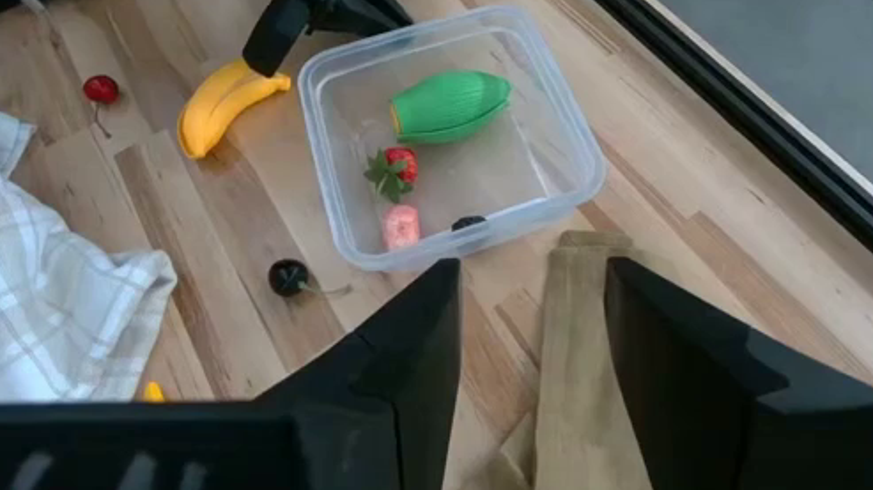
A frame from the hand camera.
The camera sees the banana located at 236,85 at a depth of 44.4 centimeters.
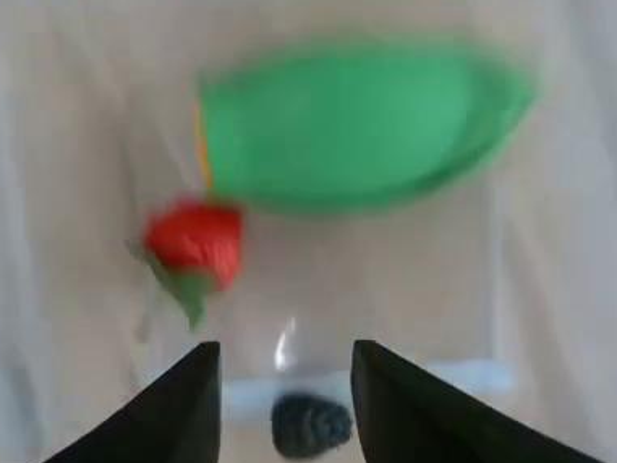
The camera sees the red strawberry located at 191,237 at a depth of 15.1 centimeters.
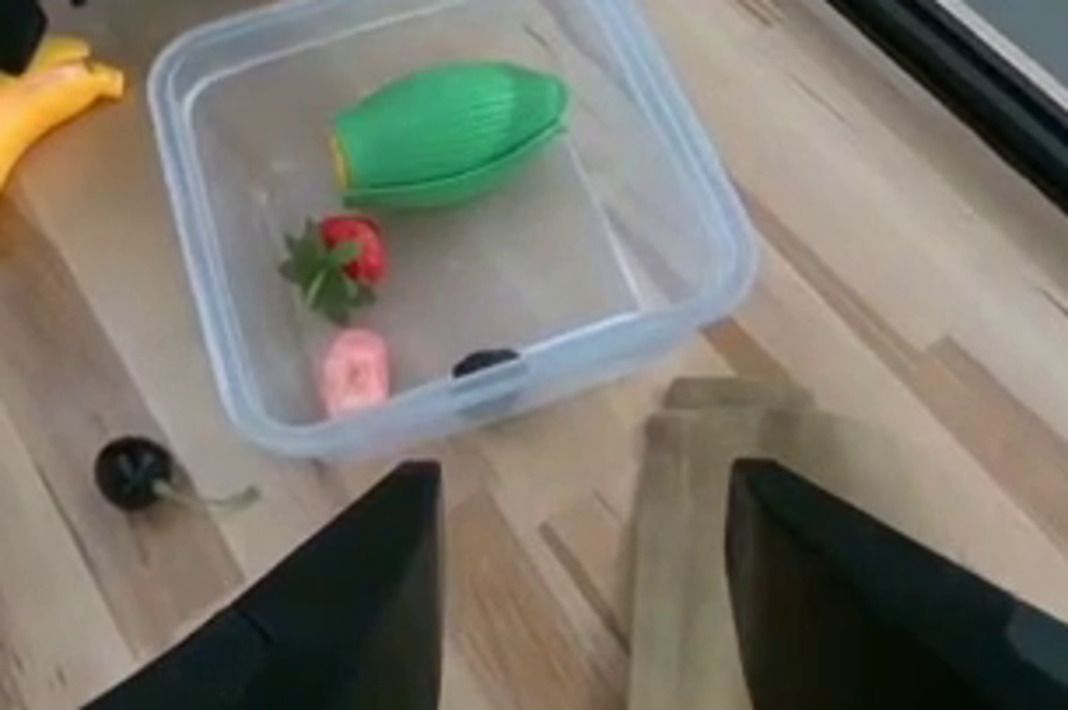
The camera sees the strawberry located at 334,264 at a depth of 39.7 centimeters.
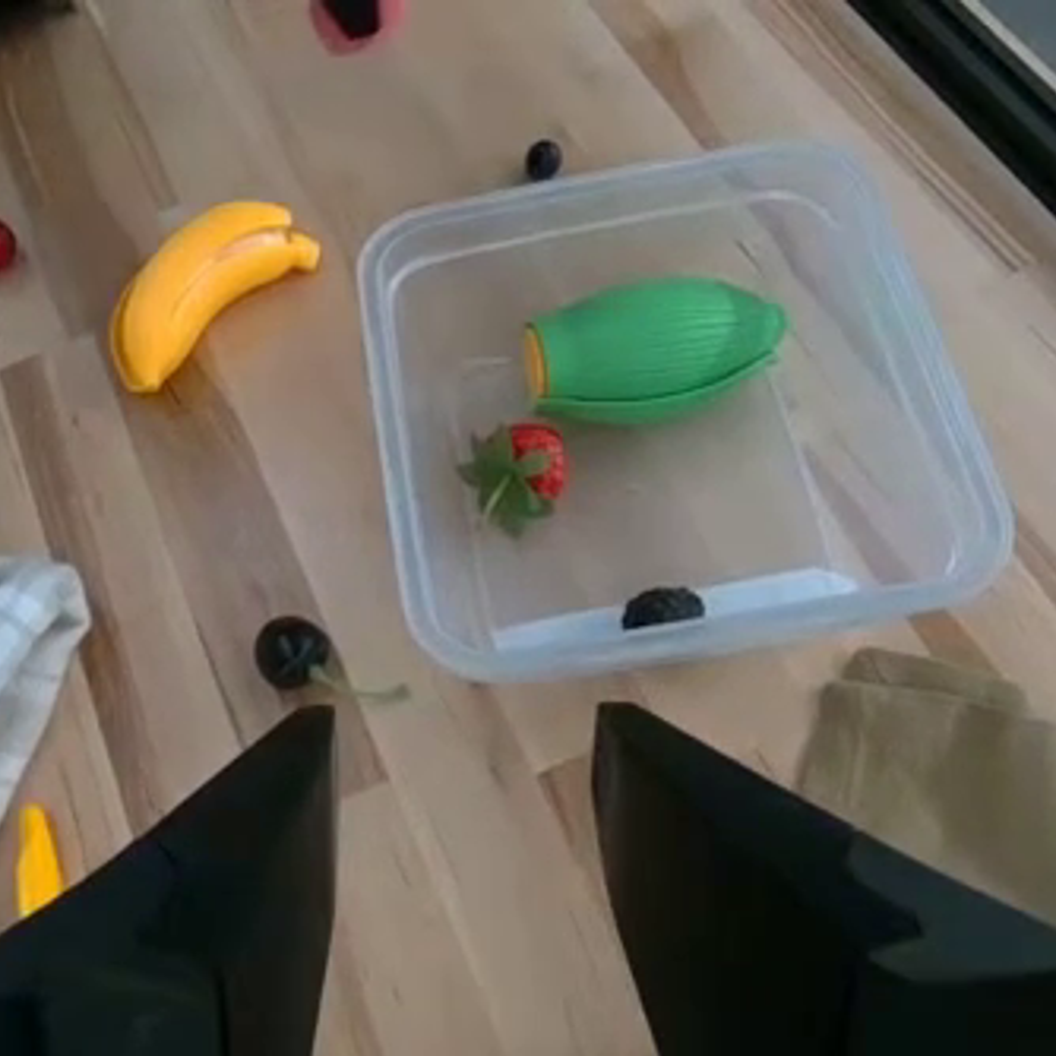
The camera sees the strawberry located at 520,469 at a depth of 34.3 centimeters.
